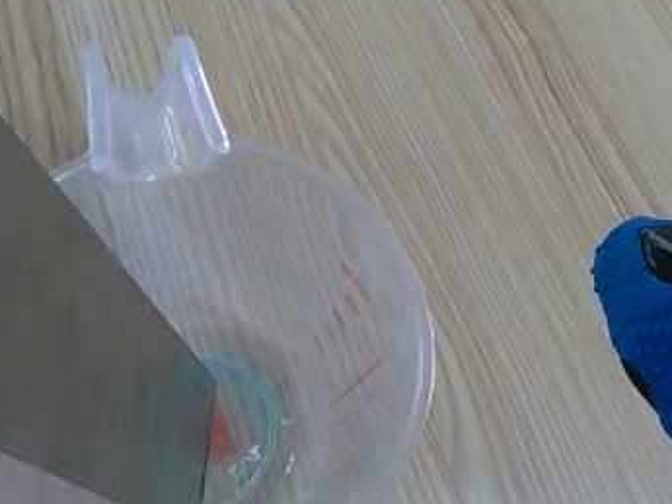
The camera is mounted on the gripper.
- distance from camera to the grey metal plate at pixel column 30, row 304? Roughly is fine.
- 11 cm
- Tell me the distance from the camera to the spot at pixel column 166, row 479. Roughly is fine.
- 18 cm
